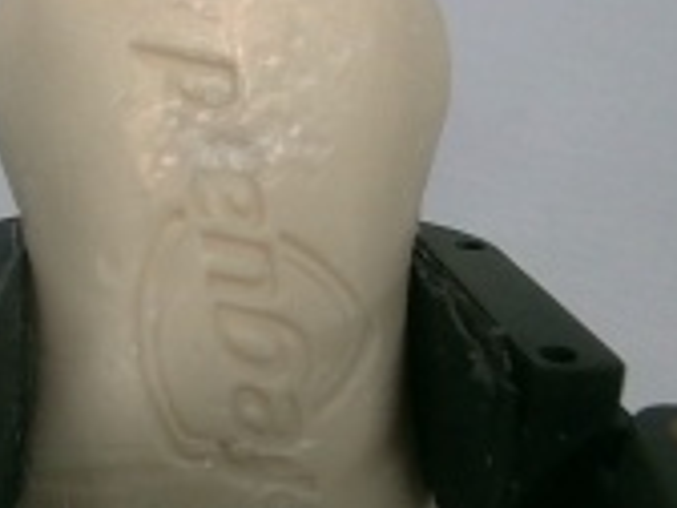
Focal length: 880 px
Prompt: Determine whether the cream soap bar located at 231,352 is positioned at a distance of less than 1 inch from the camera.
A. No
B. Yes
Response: A

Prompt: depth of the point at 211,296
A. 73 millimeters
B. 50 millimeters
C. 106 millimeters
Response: A

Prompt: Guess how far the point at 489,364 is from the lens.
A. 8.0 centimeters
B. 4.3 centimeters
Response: A

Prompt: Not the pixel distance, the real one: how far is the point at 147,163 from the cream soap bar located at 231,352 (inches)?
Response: 0.7 inches.

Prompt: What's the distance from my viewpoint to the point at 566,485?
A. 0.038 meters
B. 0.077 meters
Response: B

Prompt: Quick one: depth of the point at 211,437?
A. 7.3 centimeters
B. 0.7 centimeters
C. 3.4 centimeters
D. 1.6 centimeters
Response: A

